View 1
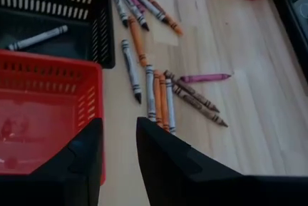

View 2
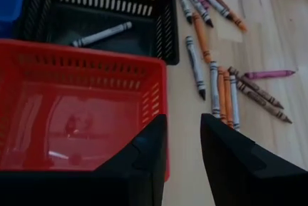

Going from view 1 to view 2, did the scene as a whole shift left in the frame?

No

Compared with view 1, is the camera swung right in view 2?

No

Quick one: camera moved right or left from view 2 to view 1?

Right

